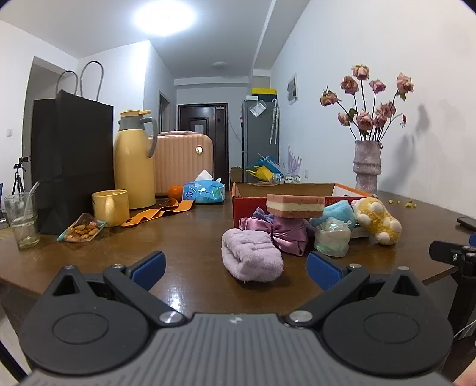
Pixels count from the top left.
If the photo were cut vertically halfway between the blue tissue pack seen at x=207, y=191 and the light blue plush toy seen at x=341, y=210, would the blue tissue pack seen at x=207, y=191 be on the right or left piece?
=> Left
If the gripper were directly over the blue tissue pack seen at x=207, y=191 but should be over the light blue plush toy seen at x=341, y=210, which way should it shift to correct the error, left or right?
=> Right
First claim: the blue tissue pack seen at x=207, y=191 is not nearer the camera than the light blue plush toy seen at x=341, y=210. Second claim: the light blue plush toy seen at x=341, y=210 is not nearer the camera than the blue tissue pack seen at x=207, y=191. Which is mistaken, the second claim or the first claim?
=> The second claim
